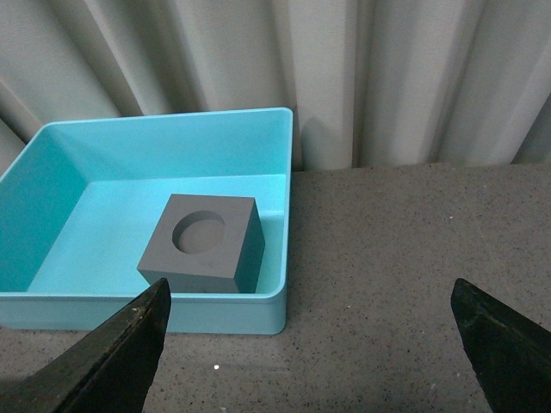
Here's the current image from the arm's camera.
Query: Judging from the image, how far is pixel (335, 252) from pixel (64, 114) in inches? Round it.
Result: 15 inches.
Query: Work out how far pixel (335, 252) is from the camera's viewpoint. Answer in inches. Round it.
Result: 15 inches.
Query: Which of pixel (324, 153) and pixel (418, 68) is at the front, depth-wise?
Result: Pixel (418, 68).
Query: How far do you reckon pixel (244, 136) is from pixel (418, 68) in inches? Round it.
Result: 8 inches.
Query: what's the real distance pixel (324, 153) to pixel (162, 110)
Answer in inches. Round it.
Result: 8 inches.
